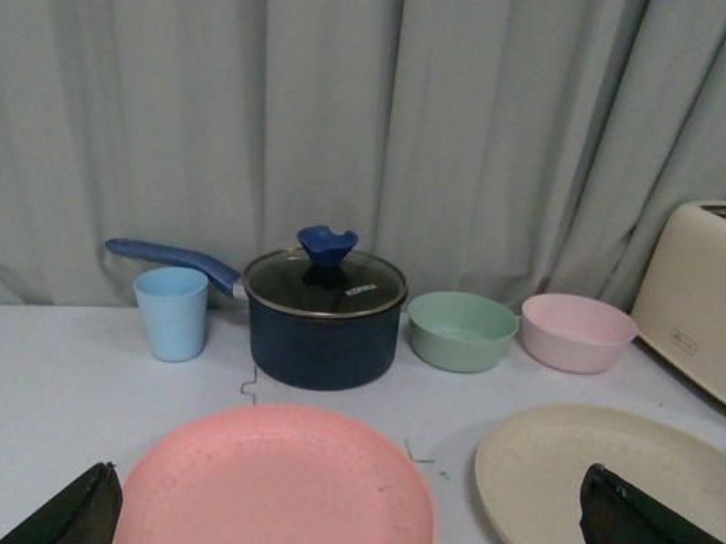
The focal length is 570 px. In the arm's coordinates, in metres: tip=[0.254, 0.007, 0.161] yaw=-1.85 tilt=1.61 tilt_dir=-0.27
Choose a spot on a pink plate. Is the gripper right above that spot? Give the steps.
Pink plate: pixel (279, 526)
Going straight down, the gripper lands: below the picture
Gap right in the picture: about -0.004 m
Gap up in the picture: about 0.230 m
Picture right, in the arm's axes = (cos(yaw), sin(yaw)) = (cos(-1.85), sin(-1.85)) = (-0.276, -0.961)
Picture up, in the arm's axes = (-sin(yaw), cos(yaw)) = (0.961, -0.276)
Move = gap right * picture right + gap up * picture up = -0.004 * (-0.276, -0.961) + 0.230 * (0.961, -0.276) = (0.222, -0.060) m
Goal = tip + move = (0.254, 0.007) + (0.222, -0.060) = (0.476, -0.053) m
Length of the move = sqrt(0.222^2 + (-0.060)^2) = 0.230 m
Lined up (within 0.02 m)? 0.230 >= 0.02, so no
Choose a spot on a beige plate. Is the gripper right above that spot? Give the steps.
Beige plate: pixel (534, 458)
Going straight down, the gripper lands: below the picture
Gap right in the picture: about 0.211 m
Gap up in the picture: about 0.301 m
Picture right, in the arm's axes = (cos(yaw), sin(yaw)) = (cos(-1.85), sin(-1.85)) = (-0.276, -0.961)
Picture up, in the arm's axes = (-sin(yaw), cos(yaw)) = (0.961, -0.276)
Move = gap right * picture right + gap up * picture up = 0.211 * (-0.276, -0.961) + 0.301 * (0.961, -0.276) = (0.231, -0.286) m
Goal = tip + move = (0.254, 0.007) + (0.231, -0.286) = (0.485, -0.279) m
Length of the move = sqrt(0.231^2 + (-0.286)^2) = 0.368 m
Lined up (within 0.02 m)? 0.368 >= 0.02, so no
